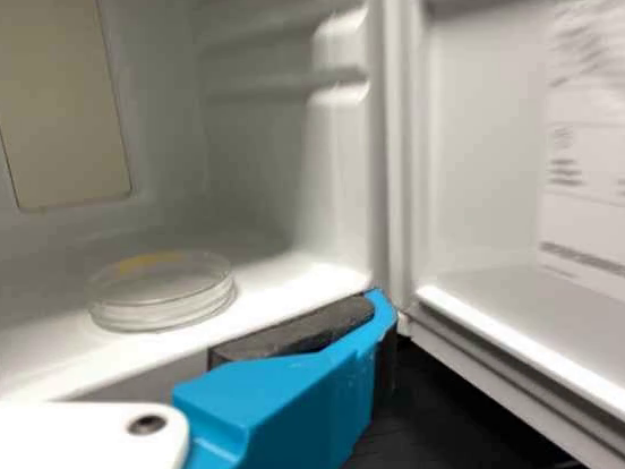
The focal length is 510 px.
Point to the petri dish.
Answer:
(161, 290)

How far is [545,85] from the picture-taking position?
0.210m

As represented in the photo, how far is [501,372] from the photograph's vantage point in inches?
10.57

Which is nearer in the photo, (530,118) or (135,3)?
(530,118)

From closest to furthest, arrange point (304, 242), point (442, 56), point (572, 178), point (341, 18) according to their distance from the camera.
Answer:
point (572, 178) → point (442, 56) → point (341, 18) → point (304, 242)

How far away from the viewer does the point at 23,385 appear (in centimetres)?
27.6

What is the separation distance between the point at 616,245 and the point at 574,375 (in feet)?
0.216

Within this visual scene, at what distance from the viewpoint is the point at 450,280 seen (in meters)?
0.296

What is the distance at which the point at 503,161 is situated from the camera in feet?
0.782

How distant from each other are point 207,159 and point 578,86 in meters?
0.407

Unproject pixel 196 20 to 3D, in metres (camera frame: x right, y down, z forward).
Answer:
(-0.113, -0.208, 0.501)

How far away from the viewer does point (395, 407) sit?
0.350 metres

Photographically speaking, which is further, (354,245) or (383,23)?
(354,245)

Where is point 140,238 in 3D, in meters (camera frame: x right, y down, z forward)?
(-0.174, 0.004, 0.519)

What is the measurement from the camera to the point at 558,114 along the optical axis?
206mm

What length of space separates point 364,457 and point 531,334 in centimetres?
12.9

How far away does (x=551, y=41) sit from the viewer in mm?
204
